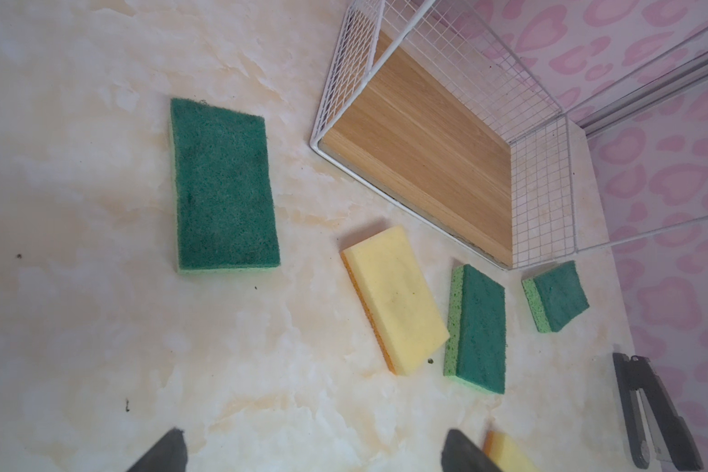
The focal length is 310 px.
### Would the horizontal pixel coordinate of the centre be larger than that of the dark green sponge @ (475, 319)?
no

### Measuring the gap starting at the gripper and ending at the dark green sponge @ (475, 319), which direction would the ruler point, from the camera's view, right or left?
right

